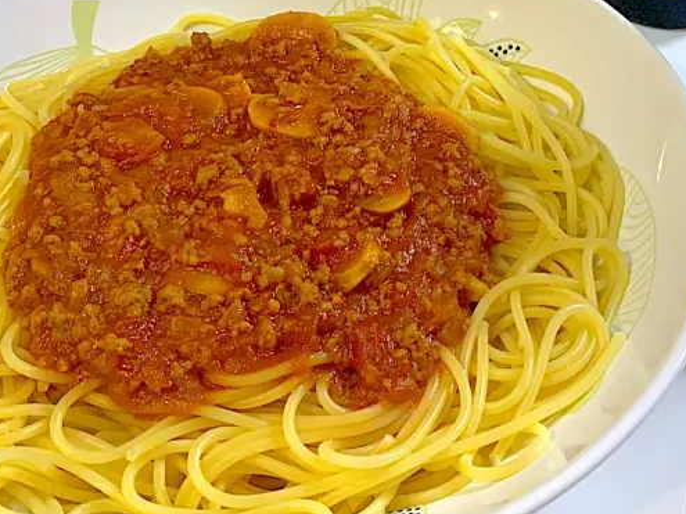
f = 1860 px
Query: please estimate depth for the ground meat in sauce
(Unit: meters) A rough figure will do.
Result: I'd say 0.50 m.
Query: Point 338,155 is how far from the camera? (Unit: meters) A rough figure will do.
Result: Roughly 0.51 m from the viewpoint.
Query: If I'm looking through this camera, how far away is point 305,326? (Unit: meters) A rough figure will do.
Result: Looks like 0.48 m.
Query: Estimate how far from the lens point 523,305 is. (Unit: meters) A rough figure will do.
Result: Approximately 0.50 m.
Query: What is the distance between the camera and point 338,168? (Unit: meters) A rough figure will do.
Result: About 0.51 m from the camera.
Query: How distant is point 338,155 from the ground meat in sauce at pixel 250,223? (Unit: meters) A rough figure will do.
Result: Around 0.03 m.
